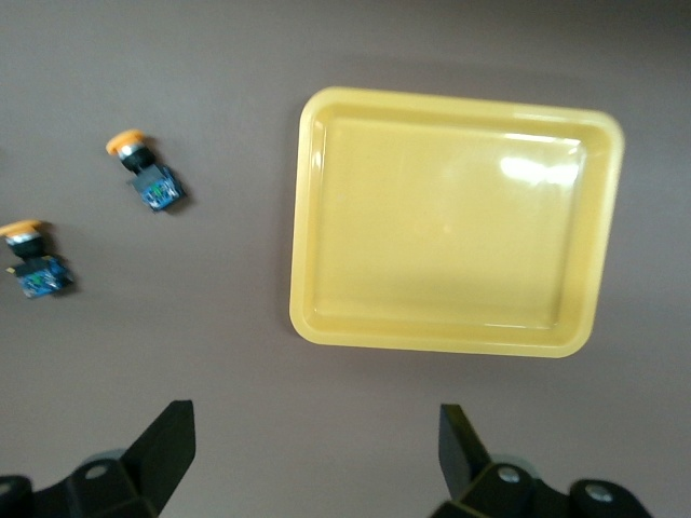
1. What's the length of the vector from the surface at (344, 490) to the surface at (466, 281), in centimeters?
around 29.7 cm
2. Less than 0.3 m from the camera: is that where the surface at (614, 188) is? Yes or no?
no
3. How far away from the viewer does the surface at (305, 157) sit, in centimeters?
around 42.2 cm
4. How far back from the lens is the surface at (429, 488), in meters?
around 0.513 m
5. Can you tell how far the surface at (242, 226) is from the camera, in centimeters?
around 45.7 cm
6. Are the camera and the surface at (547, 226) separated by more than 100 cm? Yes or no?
no
